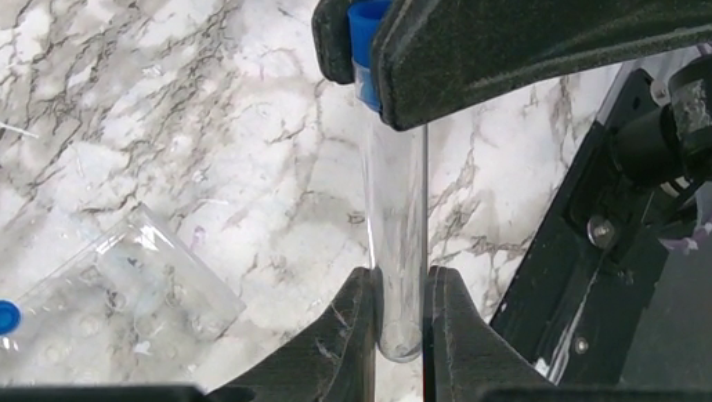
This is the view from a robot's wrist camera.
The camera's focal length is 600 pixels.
Input: Which one is closer to the lens, the spot at (606, 339) or the blue cap @ (368, 24), in this image? Use a full sentence.
Output: When the spot at (606, 339) and the blue cap @ (368, 24) are compared by distance to the camera, the closer is the blue cap @ (368, 24).
Input: How much distance separates the camera from the spot at (539, 205), in millimeters? Use a full sentence.
Output: The z-distance from the camera to the spot at (539, 205) is 467 millimeters.
Input: camera-to-spot at (704, 209) minus camera-to-spot at (232, 271), in millimeters? Use a full sentence.
Output: The extra depth of the spot at (704, 209) over the spot at (232, 271) is 183 millimeters.
